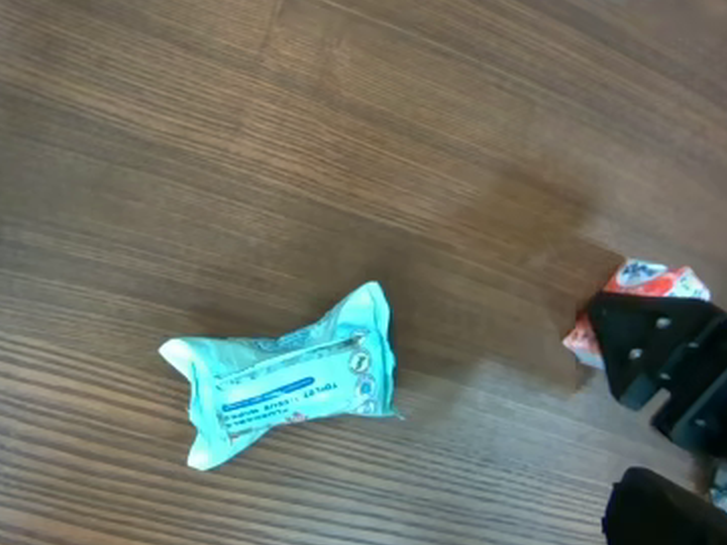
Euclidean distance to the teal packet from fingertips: 9.3 in
